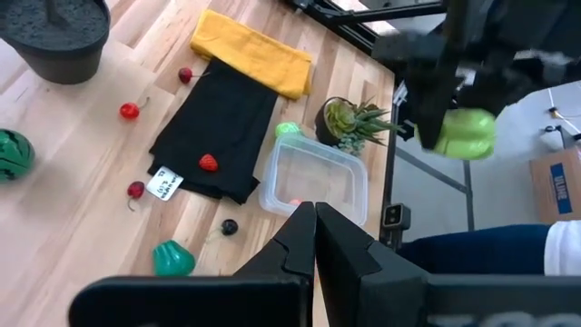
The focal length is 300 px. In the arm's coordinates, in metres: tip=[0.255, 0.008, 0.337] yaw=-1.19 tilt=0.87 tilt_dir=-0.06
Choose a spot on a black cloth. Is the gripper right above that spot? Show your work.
Black cloth: at (218, 127)
Spot straight below the gripper: (183, 275)
Gap right in the picture ≈ 0.021 m
Gap up in the picture ≈ 0.233 m
Picture right, in the arm's axes = (cos(yaw), sin(yaw)) = (cos(-1.19), sin(-1.19)) = (0.372, -0.928)
Picture up, in the arm's axes = (-sin(yaw), cos(yaw)) = (0.928, 0.372)
Move = gap right × picture right + gap up × picture up = 0.021 × (0.372, -0.928) + 0.233 × (0.928, 0.372) = (0.224, 0.067) m
Goal = tip + move = (0.255, 0.008) + (0.224, 0.067) = (0.479, 0.075) m
Length of the move = √(0.224² + 0.067²) = 0.234 m
Lined up (within 0.02 m)? 0.234 ≥ 0.02, so no
